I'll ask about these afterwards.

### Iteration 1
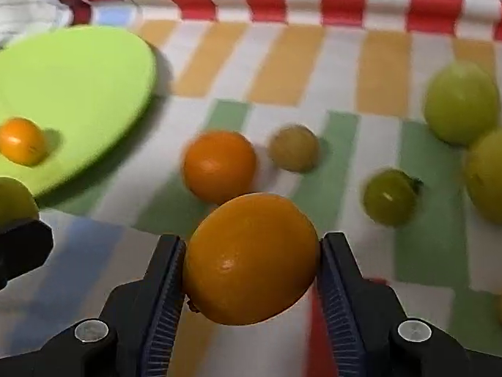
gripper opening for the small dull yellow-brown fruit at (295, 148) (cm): 2.9

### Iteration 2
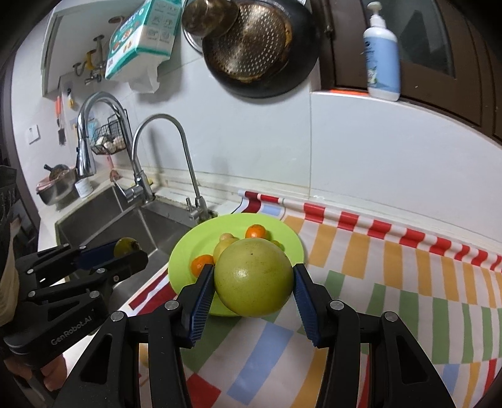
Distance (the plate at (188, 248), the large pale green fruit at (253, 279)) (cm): 26.2
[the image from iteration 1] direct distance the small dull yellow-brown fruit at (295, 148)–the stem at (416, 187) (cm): 7.0
